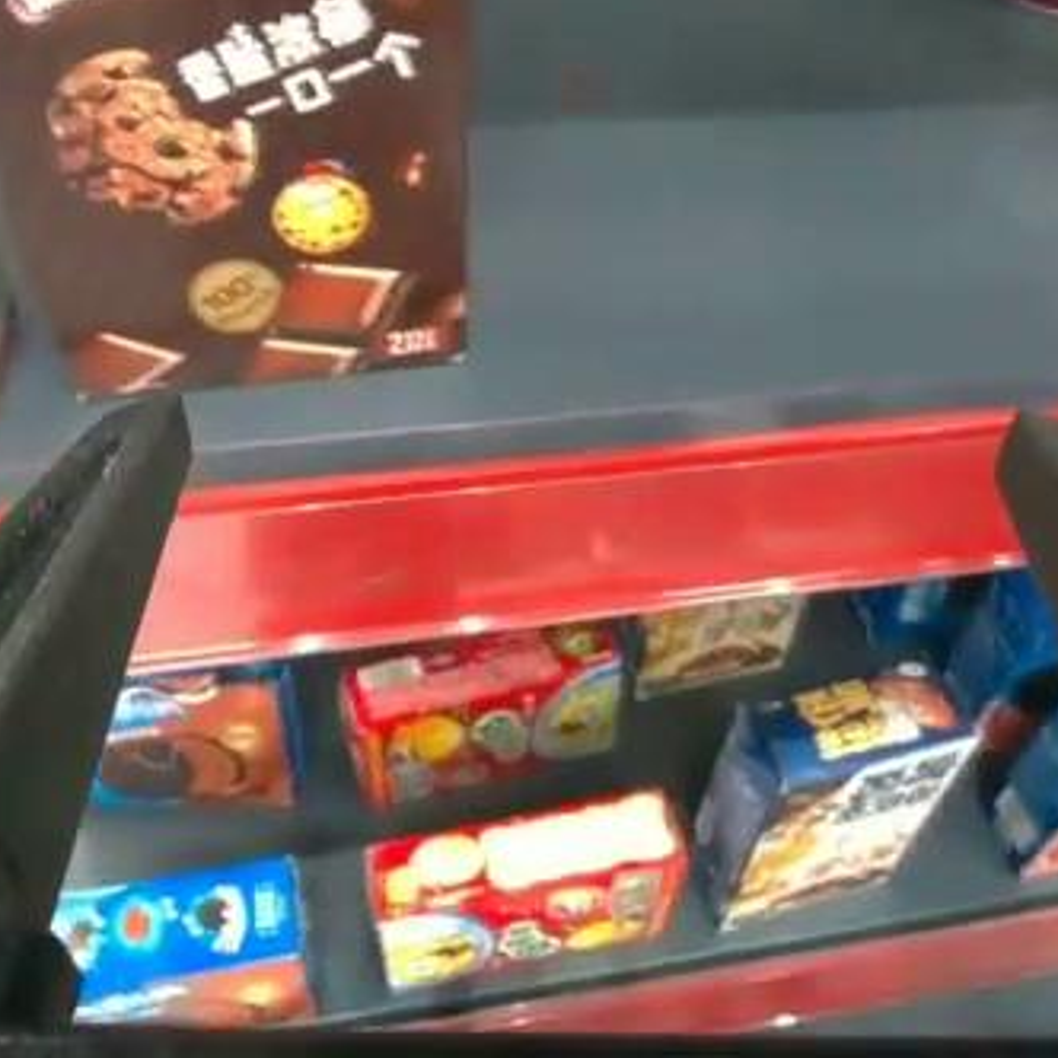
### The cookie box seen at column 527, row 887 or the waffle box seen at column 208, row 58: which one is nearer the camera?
the waffle box

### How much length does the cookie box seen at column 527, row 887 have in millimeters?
145 millimetres

